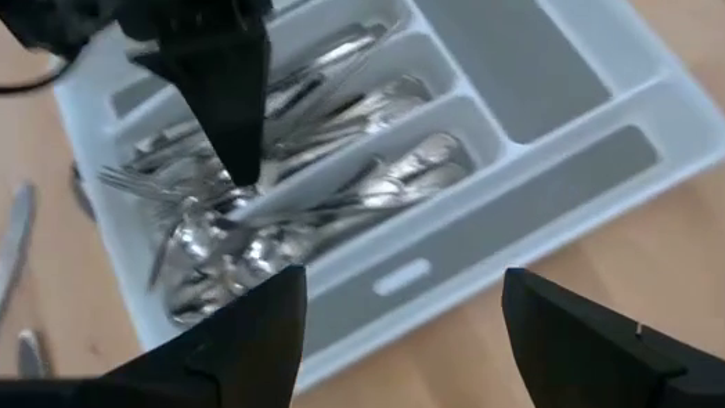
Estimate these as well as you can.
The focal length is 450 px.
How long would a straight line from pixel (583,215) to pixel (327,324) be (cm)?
19.4 centimetres
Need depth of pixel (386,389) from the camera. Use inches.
11.7 inches
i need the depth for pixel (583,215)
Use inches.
12.2 inches
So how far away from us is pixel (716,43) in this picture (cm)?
34.7 centimetres
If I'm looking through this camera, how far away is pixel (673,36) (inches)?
13.8 inches
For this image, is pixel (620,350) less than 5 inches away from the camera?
yes
